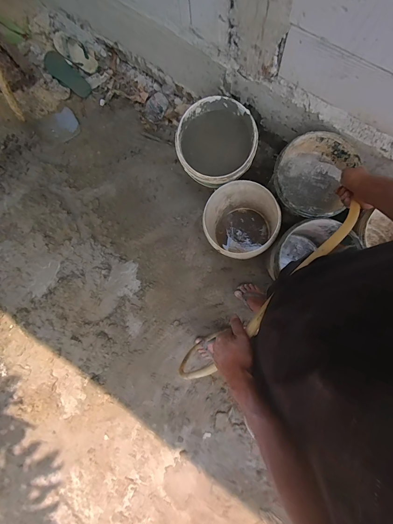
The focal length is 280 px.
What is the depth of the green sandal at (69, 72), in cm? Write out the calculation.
Edge pixels: (45, 54), (87, 96)
Physical span: about 30.9 cm
Span in the image = sqrt((87 - 45)^2 + (96 - 54)^2) = 59 px
Depth = focal length * physical span / span in the image = 280 * 30.9 / 59 = 146.6 cm
